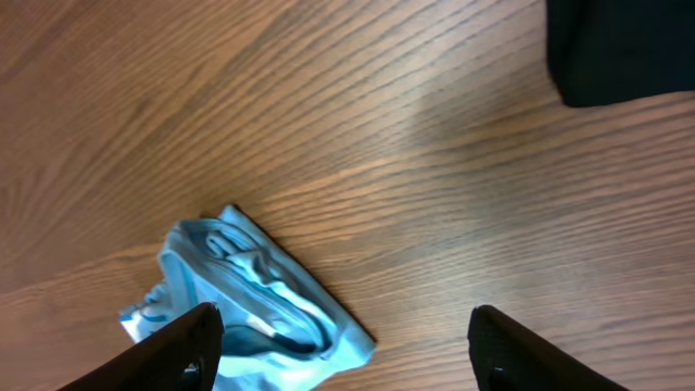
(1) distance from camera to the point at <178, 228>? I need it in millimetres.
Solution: The estimated depth of the point at <178, 228> from the camera is 294 millimetres.
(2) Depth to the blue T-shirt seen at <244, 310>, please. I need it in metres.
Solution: The distance from the camera to the blue T-shirt seen at <244, 310> is 0.286 metres.
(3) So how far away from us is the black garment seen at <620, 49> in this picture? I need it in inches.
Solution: Measured from the camera, the black garment seen at <620, 49> is 7.0 inches away.
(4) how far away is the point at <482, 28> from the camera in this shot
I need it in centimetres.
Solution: The z-distance from the camera to the point at <482, 28> is 20.9 centimetres.
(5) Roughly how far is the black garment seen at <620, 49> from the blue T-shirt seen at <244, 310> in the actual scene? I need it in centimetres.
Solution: The actual distance between the black garment seen at <620, 49> and the blue T-shirt seen at <244, 310> is close to 29.9 centimetres.
